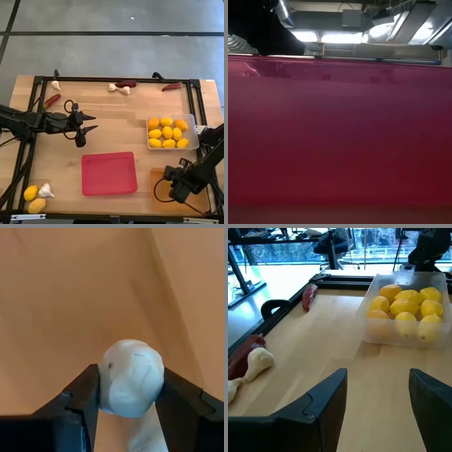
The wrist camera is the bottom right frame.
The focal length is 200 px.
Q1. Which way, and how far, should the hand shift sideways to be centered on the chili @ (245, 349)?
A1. 24.8 cm left

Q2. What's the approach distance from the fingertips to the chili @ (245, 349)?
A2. 28.0 cm

